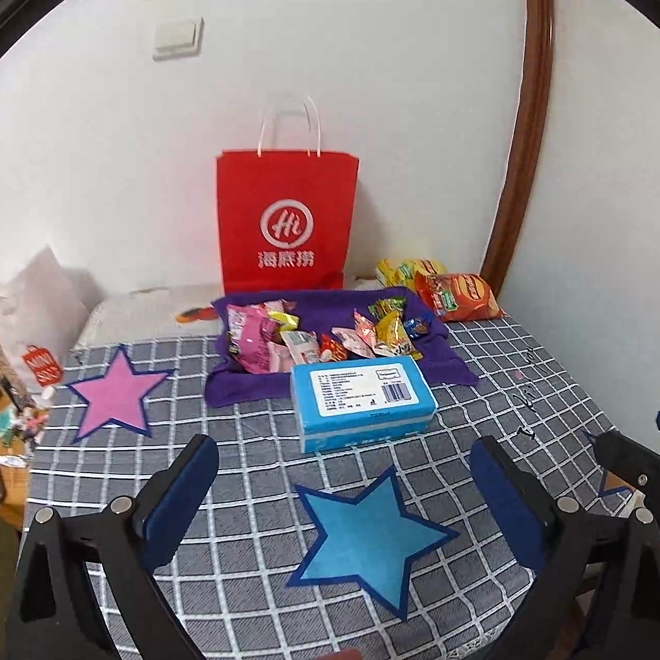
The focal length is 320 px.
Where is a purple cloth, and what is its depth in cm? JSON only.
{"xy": [322, 309], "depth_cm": 55.5}
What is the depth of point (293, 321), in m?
0.438
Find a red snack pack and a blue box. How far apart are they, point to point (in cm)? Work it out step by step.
Red snack pack: at (456, 297), depth ≈ 58.4 cm
Blue box: at (359, 401), depth ≈ 33.6 cm
Difference across the image ≈ 25.6 cm
Depth difference = 58.4 - 33.6 = 24.8 cm
Straight-line distance = sqrt(difference across the image^2 + depth difference^2) = sqrt(25.6^2 + 24.8^2) = 35.6 cm
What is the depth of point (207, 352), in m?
0.440
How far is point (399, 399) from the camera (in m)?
0.346
